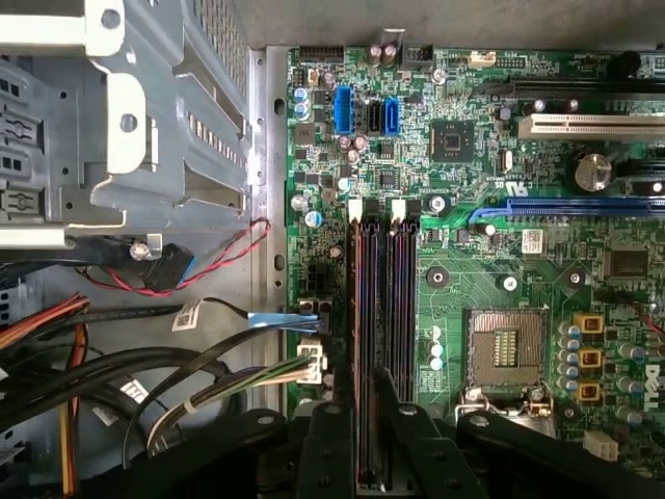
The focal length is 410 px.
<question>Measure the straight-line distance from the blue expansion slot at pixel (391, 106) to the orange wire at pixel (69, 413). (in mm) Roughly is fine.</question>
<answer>205 mm.</answer>
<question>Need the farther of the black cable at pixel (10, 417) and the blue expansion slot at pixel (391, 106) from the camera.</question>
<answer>The blue expansion slot.</answer>
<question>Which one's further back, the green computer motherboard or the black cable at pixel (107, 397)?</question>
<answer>The green computer motherboard.</answer>
